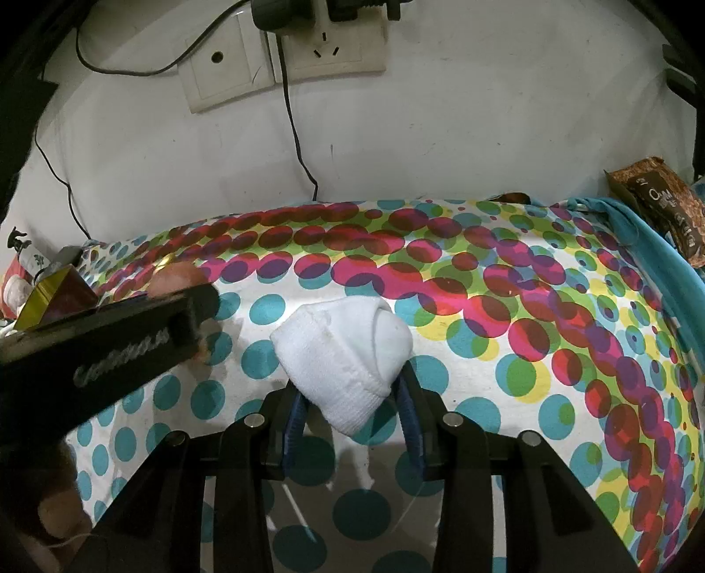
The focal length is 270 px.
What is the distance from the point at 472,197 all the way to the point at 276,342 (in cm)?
22.0

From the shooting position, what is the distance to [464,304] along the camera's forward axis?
5.85 inches

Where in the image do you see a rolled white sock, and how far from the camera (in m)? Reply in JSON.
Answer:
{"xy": [348, 353], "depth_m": 0.087}

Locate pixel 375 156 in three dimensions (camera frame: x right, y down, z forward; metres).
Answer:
(0.020, -0.120, 0.206)

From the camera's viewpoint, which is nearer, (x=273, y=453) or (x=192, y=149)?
(x=273, y=453)

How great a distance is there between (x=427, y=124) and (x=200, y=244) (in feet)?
0.744

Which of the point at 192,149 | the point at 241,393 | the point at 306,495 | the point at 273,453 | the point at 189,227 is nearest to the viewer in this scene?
the point at 273,453

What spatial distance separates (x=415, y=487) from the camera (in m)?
0.092

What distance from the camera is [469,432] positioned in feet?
0.223

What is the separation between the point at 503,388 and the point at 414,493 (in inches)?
2.56

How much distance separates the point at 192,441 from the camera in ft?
0.212

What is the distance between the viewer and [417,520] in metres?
0.082

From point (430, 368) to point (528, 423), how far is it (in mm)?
59

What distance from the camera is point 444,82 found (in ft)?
0.488

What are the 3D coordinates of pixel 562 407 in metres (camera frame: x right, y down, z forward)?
(0.107, 0.055, 0.099)

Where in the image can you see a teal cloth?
[639,229]

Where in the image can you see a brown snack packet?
(661, 207)

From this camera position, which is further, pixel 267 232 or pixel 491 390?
pixel 267 232

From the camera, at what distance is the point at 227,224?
0.240 m

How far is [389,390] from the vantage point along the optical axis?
8.9 centimetres
